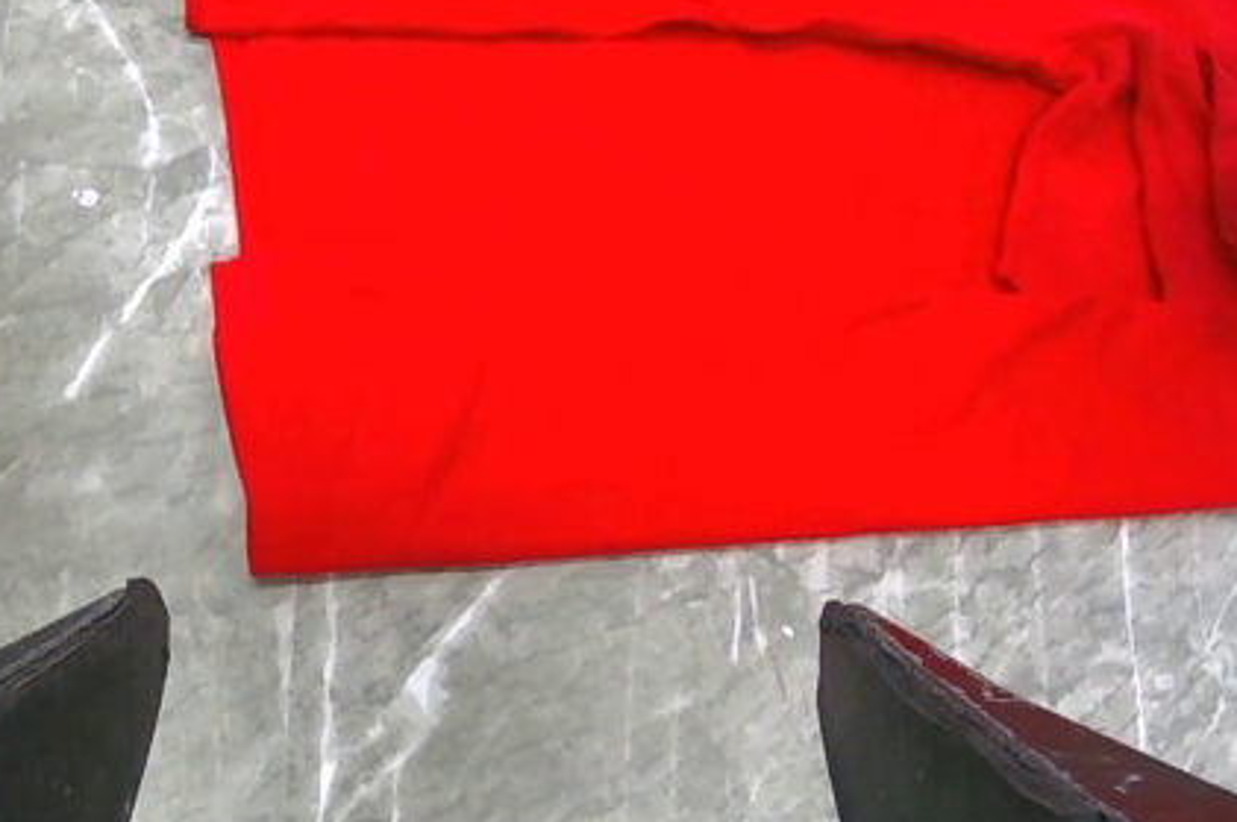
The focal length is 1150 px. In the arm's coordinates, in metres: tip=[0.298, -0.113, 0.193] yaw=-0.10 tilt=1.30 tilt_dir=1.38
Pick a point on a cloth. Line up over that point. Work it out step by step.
Cloth: pixel (691, 206)
Going straight down, the gripper lands at: (304, 802)
Offset right in the picture ≈ 0.117 m
Offset up in the picture ≈ 0.211 m
Picture right, in the arm's axes = (cos(yaw), sin(yaw)) = (cos(-0.10), sin(-0.10)) = (0.995, -0.100)
Picture up, in the arm's axes = (-sin(yaw), cos(yaw)) = (0.100, 0.995)
Move = offset right × picture right + offset up × picture up = 0.117 × (0.995, -0.100) + 0.211 × (0.100, 0.995) = (0.138, 0.198) m
New position = tip + move = (0.298, -0.113) + (0.138, 0.198) = (0.436, 0.085) m
Length of the move = √(0.138² + 0.198²) = 0.241 m
Already lined up (within 0.02 m)? 0.241 ≥ 0.02, so no
